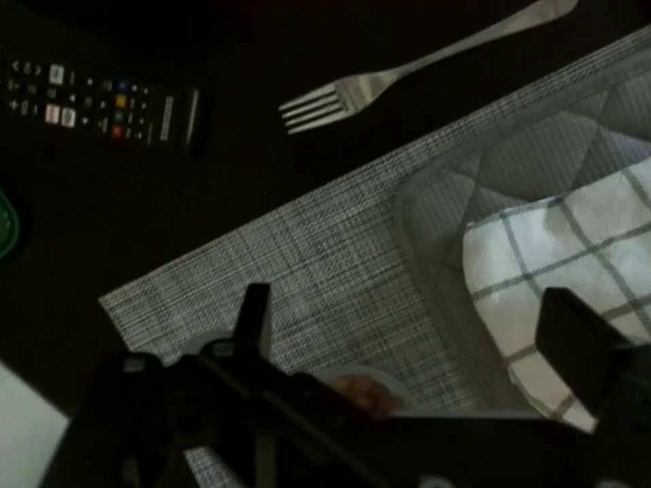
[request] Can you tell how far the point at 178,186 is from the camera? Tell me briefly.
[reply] 32.2 centimeters, roughly.
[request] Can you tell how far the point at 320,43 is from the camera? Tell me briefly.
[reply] 30.3 centimeters, roughly.
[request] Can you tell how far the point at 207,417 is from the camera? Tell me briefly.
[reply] 11.4 centimeters, roughly.
